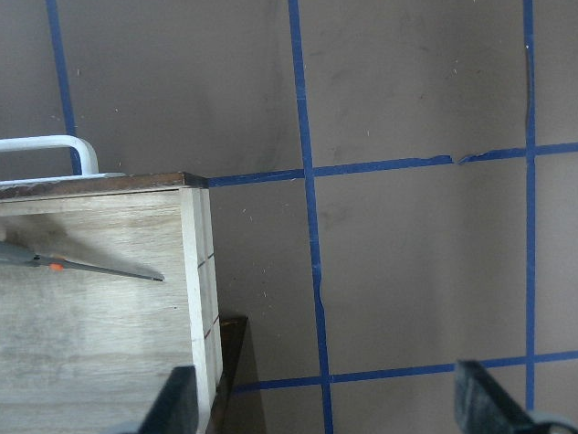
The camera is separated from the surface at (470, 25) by 16.8 inches.
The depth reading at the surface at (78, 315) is 13.6 inches.
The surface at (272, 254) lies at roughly 18.3 inches from the camera.
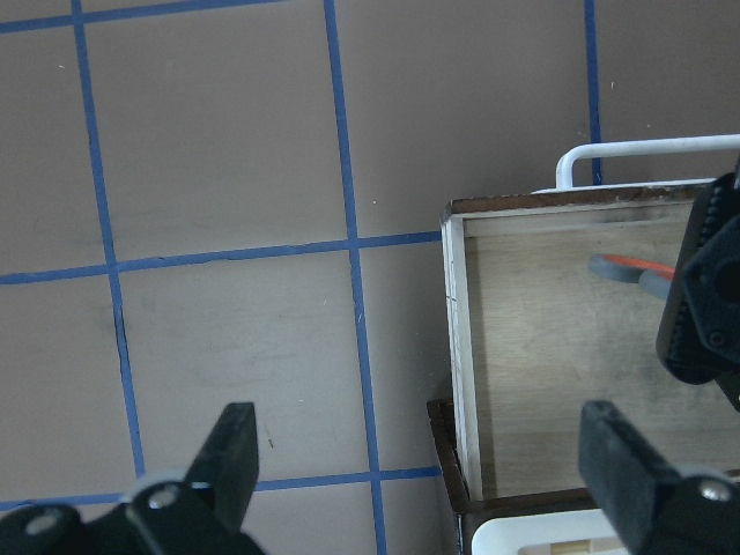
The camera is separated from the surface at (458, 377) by 15.2 inches.
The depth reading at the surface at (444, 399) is 21.1 inches.
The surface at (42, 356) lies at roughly 21.2 inches from the camera.
